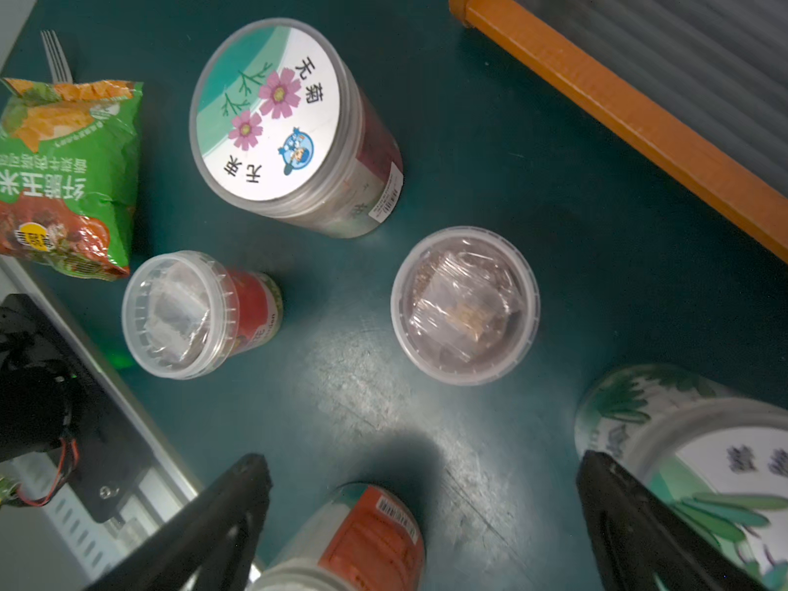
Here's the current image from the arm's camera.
Centering the tool tip on the leaf-print jar calls for a sideways translation of 9.6 centimetres right.
For the tool tip to get to the seed container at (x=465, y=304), move it 2.1 centimetres right, 1.0 centimetres up and 7.7 centimetres forward.
Looking through the camera, the leaf-print jar is about 11.3 centimetres away.
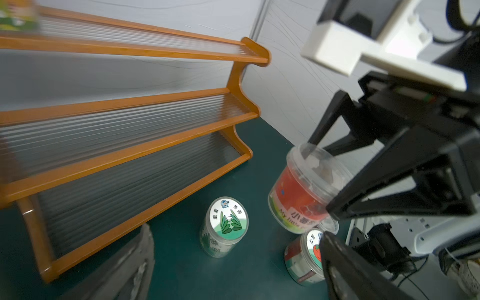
Centering the tool tip on the seed container at (x=298, y=197) calls for a sideways translation of 5.3 centimetres right.
Looking through the camera, the seed container at (x=298, y=197) is about 14.5 centimetres away.
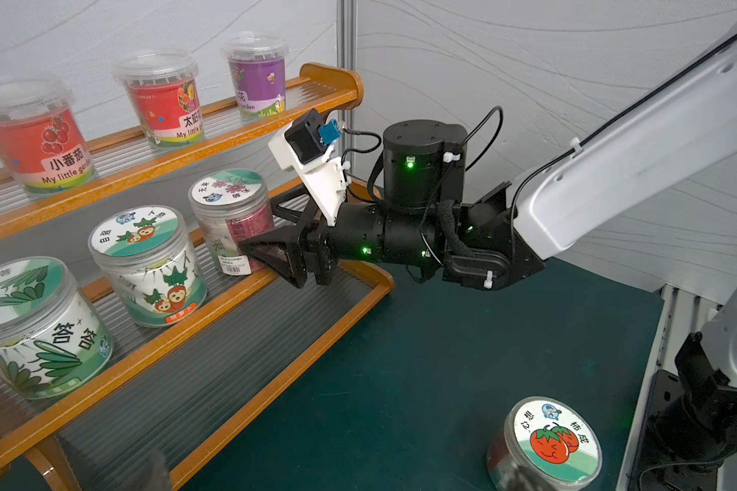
Centering the tool tip on the tomato-lidded jar at (x=553, y=445) calls for a sideways translation of 20.6 centimetres right.
Looking through the camera, the tomato-lidded jar at (x=553, y=445) is about 32.8 centimetres away.
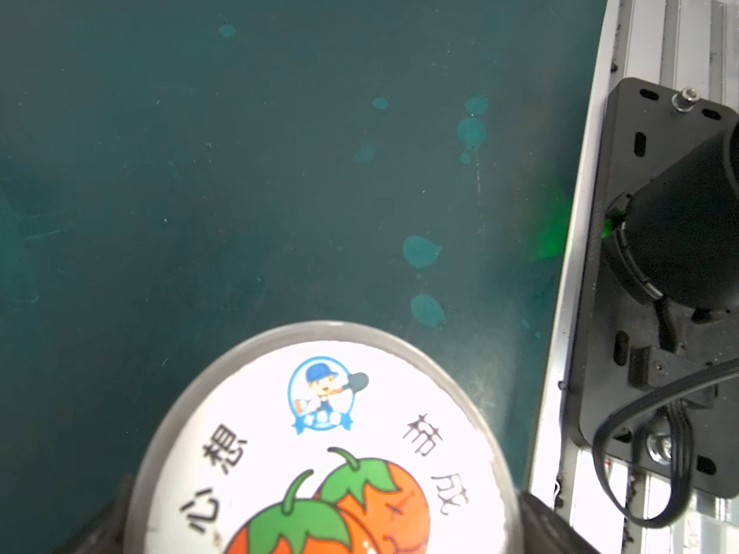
Looking through the camera, the seed container at (x=321, y=499) is about 8.2 centimetres away.
